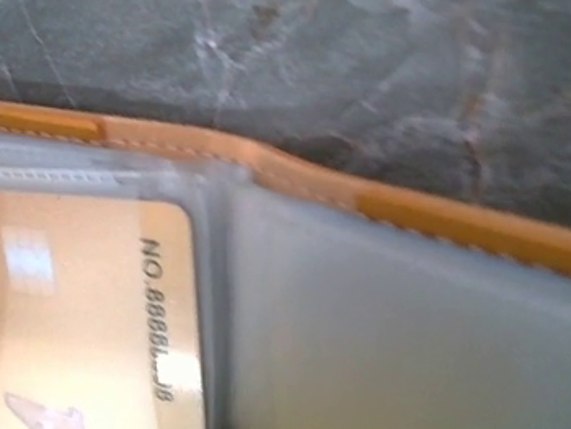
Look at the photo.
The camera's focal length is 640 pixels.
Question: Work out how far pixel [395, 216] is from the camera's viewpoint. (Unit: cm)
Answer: Its depth is about 7.4 centimetres.

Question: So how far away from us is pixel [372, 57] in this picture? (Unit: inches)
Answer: 2.9 inches, roughly.

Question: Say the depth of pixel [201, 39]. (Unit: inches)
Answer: Roughly 3.3 inches.

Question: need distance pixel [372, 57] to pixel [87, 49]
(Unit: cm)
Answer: They're about 4.2 centimetres apart.

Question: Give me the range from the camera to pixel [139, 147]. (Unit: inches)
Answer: It's roughly 3.4 inches from the lens.

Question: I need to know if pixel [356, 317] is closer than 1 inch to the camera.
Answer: no

